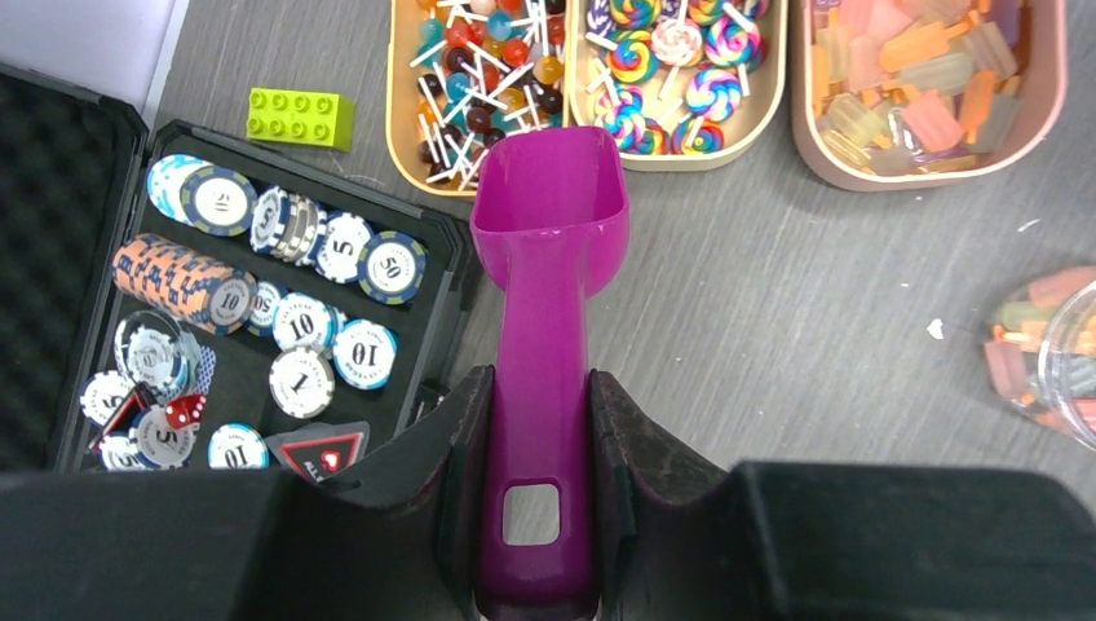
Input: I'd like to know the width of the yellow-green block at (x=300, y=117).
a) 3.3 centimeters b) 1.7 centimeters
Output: a
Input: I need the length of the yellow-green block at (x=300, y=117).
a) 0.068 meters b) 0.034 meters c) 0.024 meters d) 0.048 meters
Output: a
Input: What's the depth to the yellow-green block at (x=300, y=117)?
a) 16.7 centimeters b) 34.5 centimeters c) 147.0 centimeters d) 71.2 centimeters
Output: b
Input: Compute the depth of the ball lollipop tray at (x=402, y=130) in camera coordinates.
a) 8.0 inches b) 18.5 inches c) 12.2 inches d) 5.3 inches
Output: c
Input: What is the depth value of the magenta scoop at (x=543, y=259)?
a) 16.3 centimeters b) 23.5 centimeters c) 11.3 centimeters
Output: a
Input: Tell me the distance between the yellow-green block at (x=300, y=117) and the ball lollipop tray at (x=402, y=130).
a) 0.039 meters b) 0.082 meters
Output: b
